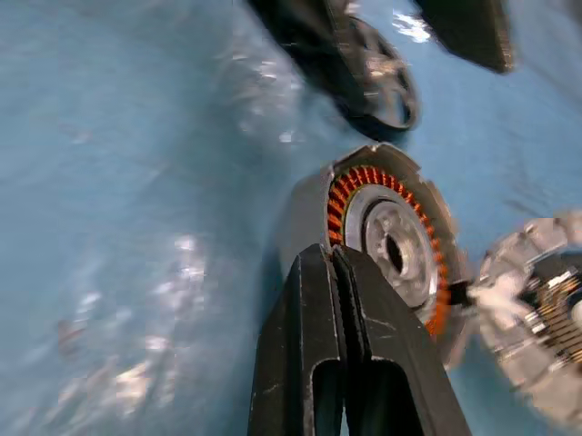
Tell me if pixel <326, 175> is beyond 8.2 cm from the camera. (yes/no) Yes.
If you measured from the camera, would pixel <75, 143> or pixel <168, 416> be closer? Pixel <168, 416>.
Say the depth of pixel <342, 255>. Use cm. 8.6 cm.
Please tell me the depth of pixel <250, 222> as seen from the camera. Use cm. 16.9 cm.
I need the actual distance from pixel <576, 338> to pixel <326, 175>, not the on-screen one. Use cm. 11.4 cm.
